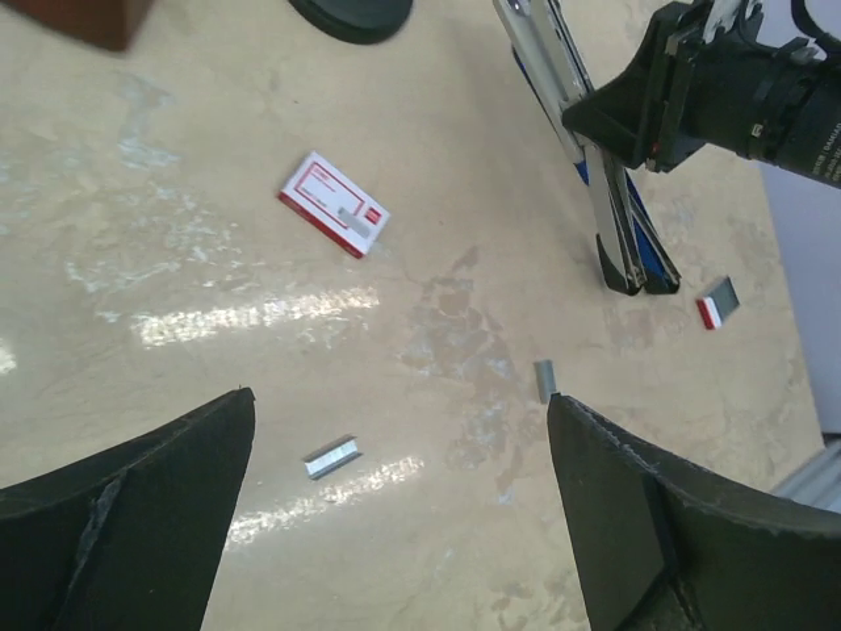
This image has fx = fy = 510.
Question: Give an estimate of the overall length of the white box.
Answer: 7 cm

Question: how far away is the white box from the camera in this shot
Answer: 34 cm

